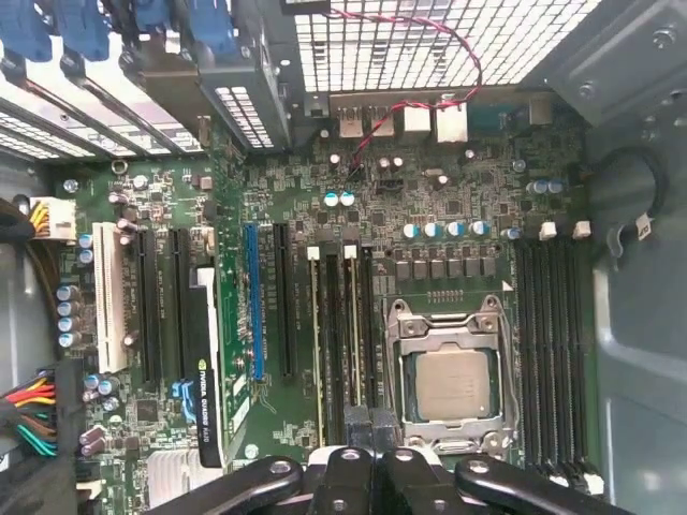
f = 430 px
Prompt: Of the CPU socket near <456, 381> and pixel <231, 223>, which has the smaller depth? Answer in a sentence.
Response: The closer one is pixel <231, 223>.

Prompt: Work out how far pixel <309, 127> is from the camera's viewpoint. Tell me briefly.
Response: Estimated at 24.8 centimeters.

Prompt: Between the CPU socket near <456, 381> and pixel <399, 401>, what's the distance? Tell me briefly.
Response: About 3.6 centimeters.

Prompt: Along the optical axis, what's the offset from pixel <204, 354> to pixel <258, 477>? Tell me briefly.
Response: -9.1 centimeters, approximately.

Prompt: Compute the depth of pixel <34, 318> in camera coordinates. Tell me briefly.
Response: Roughly 23.9 centimeters.

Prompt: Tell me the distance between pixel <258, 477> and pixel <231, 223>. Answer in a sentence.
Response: The distance is about 13.5 centimeters.

